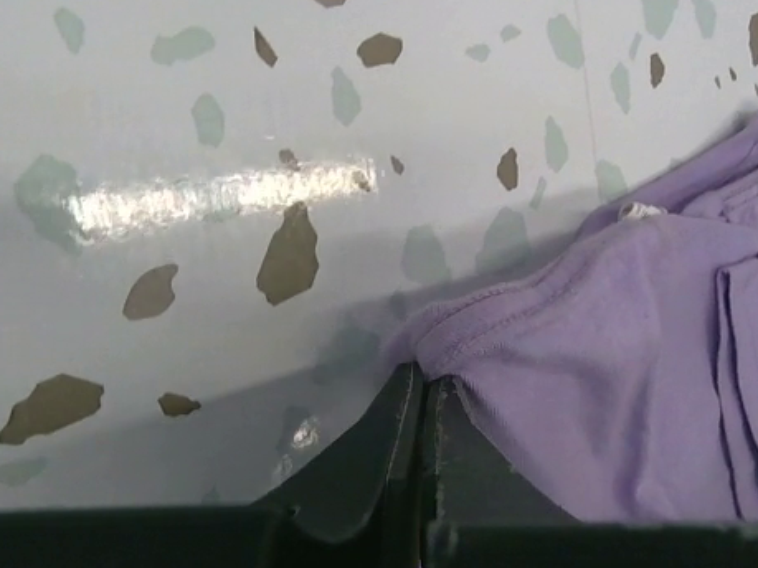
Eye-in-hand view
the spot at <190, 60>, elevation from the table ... 0.000 meters.
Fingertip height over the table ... 0.027 meters.
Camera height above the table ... 0.152 meters.
